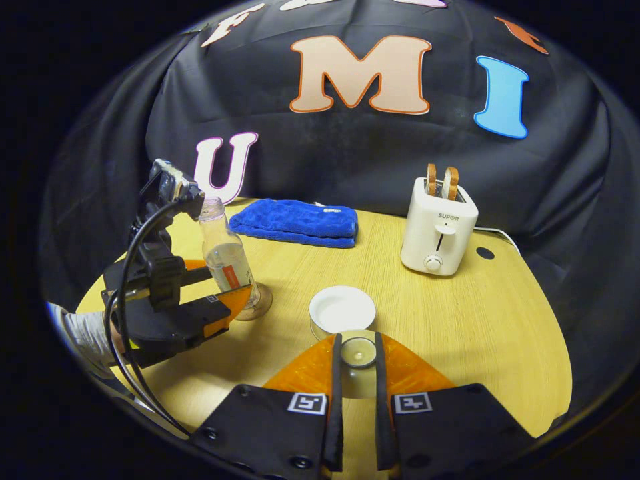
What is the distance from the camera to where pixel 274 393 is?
6.8 cm

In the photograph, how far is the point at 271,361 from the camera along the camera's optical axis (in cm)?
24.4

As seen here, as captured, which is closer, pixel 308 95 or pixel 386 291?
pixel 386 291

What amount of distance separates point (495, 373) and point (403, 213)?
542 mm

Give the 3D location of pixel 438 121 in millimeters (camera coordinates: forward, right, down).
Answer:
(411, 287, -360)

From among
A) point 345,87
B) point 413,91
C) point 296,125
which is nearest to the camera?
point 413,91

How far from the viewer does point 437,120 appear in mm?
410

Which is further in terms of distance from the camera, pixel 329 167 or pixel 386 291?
pixel 329 167

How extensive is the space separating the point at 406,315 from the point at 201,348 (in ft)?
1.104

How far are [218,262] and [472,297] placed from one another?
0.434m

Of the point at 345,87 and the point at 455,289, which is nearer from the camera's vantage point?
the point at 455,289

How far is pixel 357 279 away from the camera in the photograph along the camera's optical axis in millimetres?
391

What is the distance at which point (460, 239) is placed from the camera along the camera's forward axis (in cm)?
31.9

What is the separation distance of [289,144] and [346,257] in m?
0.447

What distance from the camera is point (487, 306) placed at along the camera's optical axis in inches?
11.27

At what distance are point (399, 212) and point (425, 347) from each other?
1.546ft

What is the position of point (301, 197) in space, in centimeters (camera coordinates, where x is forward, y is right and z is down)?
(72.4, -6.6, -16.7)

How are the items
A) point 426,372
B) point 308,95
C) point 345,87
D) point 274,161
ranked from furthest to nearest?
point 274,161 > point 308,95 > point 345,87 > point 426,372

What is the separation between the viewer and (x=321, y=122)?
21.07 inches

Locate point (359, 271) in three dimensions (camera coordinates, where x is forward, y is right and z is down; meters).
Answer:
(0.413, 0.076, 0.071)

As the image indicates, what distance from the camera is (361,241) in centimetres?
51.0

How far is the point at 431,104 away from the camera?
0.389 metres

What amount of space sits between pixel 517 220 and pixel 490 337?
443 millimetres
